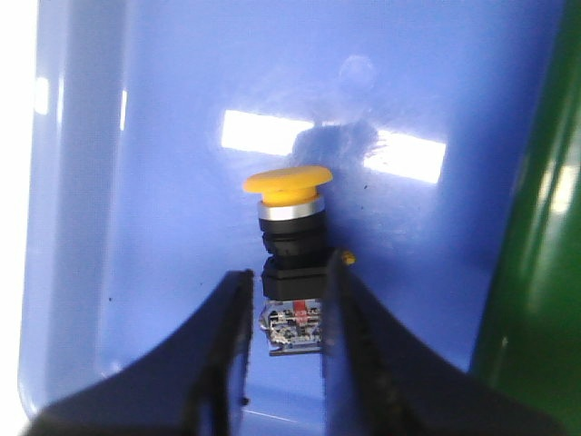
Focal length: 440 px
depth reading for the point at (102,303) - 22.9 cm
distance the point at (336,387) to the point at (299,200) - 8.9 cm
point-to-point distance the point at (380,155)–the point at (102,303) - 15.8 cm
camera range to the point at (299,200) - 18.2 cm
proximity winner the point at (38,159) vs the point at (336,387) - the point at (336,387)
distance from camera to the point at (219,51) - 21.1 cm
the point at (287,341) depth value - 19.4 cm
